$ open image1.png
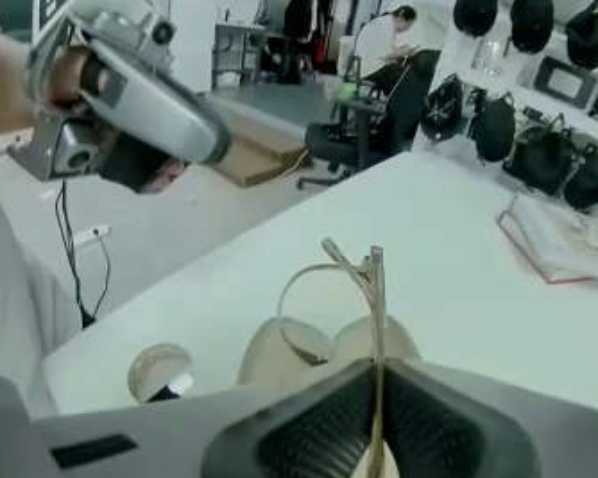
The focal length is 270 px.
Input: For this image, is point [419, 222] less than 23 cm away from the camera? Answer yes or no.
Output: no
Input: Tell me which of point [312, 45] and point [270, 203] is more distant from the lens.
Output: point [312, 45]
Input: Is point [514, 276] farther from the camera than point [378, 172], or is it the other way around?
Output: point [378, 172]
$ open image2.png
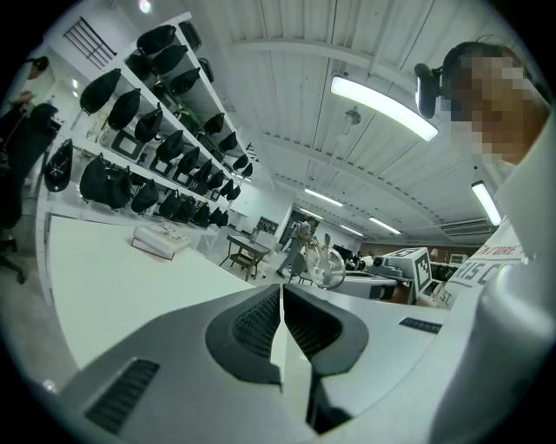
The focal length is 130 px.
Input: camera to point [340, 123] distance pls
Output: ~164.4 cm
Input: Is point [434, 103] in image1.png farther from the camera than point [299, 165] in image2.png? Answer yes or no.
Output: no
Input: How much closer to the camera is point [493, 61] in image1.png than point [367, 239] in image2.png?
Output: 349.5 cm
